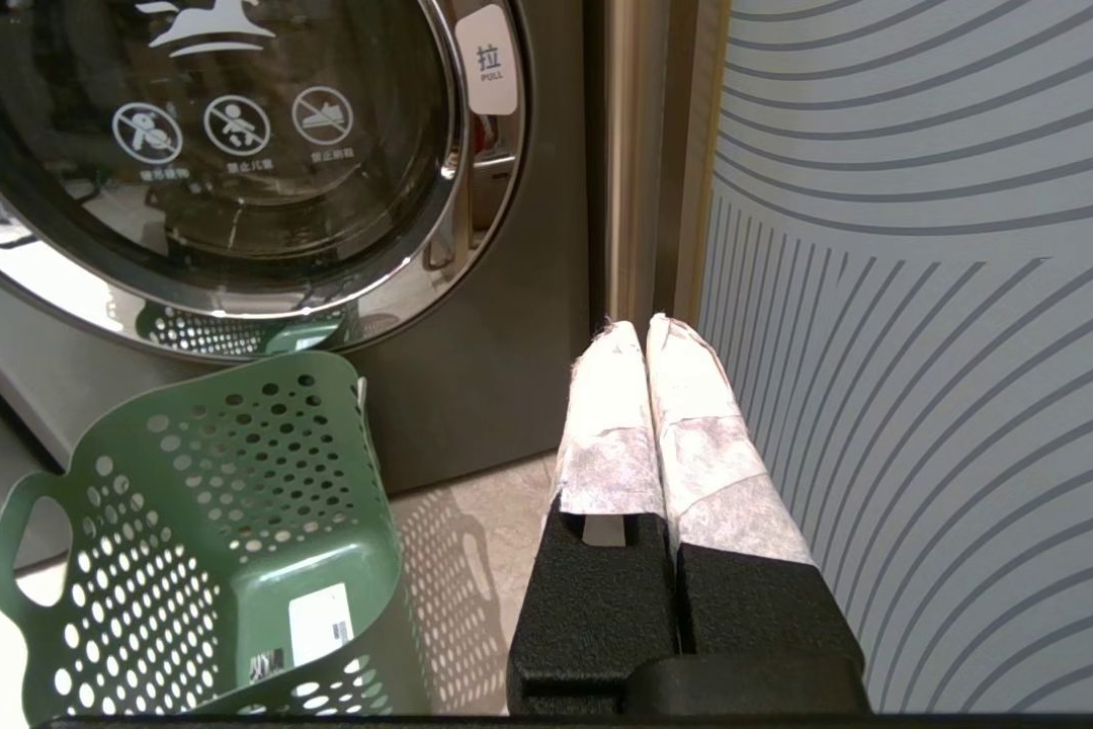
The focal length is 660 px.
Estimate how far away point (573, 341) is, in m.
0.89
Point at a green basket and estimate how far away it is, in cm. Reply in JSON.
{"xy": [234, 570], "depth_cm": 84.0}
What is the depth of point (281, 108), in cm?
59.6
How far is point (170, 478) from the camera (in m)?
0.74
